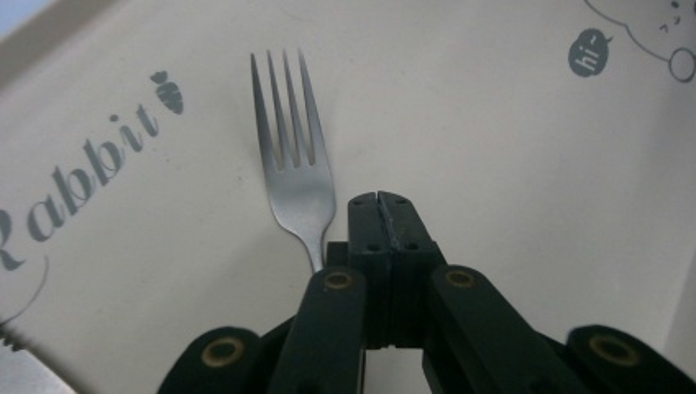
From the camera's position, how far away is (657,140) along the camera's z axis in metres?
0.163

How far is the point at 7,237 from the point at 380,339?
12.5 cm

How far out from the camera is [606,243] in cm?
14.5

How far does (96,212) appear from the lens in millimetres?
121

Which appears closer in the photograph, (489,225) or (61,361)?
(61,361)

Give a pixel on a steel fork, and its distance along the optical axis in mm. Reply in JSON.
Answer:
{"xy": [297, 164], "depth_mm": 136}

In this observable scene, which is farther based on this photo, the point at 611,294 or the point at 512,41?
the point at 512,41

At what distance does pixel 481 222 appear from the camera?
0.140m

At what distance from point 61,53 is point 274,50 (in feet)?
0.264

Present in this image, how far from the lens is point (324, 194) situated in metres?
0.134

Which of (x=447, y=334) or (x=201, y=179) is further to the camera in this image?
(x=201, y=179)

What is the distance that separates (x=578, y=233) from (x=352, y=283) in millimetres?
120

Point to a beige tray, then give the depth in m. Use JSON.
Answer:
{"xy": [511, 164], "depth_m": 0.149}

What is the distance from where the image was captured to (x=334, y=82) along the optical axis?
0.149m

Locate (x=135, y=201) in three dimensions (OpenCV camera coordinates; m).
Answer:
(-0.075, 0.001, 0.124)

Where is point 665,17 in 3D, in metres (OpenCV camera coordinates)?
(0.166, -0.094, 0.186)

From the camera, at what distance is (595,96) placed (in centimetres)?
16.6

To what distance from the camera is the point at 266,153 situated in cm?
13.5

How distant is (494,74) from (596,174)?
0.204 feet
